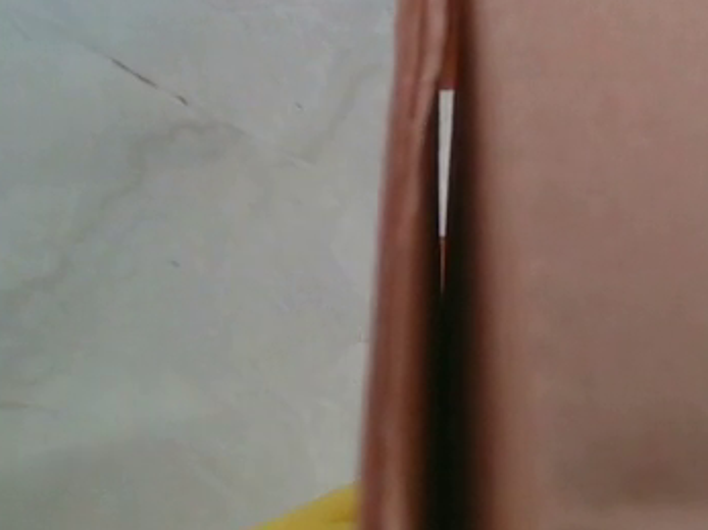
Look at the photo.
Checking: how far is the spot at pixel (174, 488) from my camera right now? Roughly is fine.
Around 16 centimetres.

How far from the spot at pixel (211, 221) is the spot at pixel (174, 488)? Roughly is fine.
Best guess: 5 centimetres.

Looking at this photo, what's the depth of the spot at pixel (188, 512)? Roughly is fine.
Its depth is about 16 centimetres.

